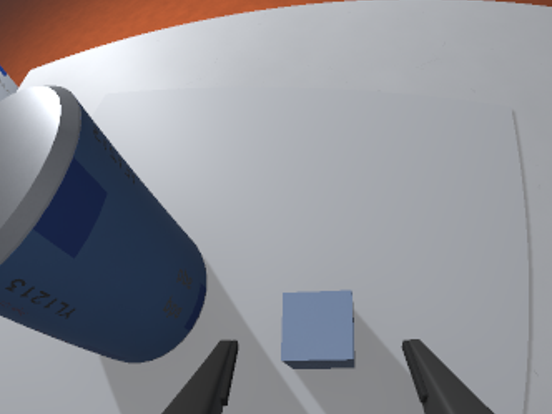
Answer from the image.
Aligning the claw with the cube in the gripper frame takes 0.2 centimetres left and 1.1 centimetres up.
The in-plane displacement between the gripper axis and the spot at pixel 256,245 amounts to 2.9 centimetres left and 1.9 centimetres up.
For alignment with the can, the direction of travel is left.
